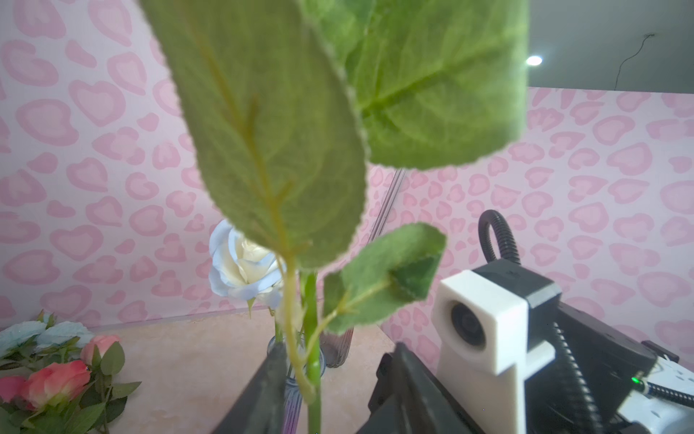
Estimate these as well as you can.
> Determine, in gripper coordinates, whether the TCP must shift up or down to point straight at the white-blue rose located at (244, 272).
down
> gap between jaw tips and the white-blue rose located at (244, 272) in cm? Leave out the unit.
11.4
